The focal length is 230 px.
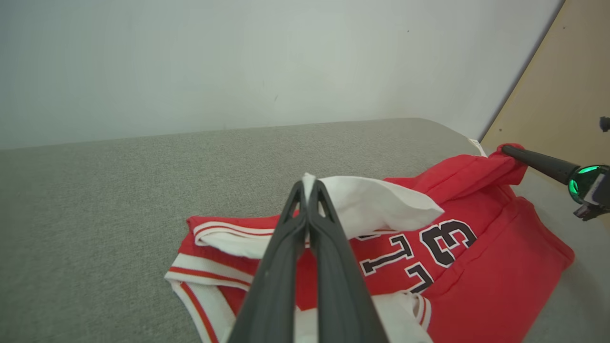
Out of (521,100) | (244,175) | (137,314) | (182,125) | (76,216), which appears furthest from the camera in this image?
(521,100)

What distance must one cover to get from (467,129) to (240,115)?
0.998m

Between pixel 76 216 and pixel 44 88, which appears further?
pixel 44 88

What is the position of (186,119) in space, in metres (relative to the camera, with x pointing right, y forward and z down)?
(-0.239, 0.473, -0.090)

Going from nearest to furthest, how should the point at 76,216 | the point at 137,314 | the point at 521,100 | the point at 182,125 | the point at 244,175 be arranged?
the point at 137,314 < the point at 76,216 < the point at 244,175 < the point at 182,125 < the point at 521,100

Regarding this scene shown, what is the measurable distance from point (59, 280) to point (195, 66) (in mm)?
393

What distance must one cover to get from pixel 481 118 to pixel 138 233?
1.265 m

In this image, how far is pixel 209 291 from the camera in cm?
15.7

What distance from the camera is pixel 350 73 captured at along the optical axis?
0.630 meters

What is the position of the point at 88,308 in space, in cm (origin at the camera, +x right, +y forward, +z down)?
(-13.0, 13.3, 8.8)

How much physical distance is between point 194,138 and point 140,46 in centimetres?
19.7

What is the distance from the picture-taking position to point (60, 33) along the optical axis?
0.315 meters

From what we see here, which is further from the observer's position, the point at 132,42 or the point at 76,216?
the point at 132,42

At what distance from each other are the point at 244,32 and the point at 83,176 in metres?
0.364

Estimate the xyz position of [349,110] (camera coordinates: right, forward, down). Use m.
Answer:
(0.137, 0.691, -0.159)

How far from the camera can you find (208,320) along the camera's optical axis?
0.143 metres

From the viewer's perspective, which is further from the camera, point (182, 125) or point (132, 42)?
point (182, 125)

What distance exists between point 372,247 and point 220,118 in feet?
1.382

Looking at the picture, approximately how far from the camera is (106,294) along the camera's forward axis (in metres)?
0.142

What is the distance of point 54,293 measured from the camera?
0.440 ft

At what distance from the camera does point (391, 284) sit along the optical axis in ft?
0.637

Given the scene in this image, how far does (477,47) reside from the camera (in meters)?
0.783

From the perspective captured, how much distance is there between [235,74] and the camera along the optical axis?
0.478 meters
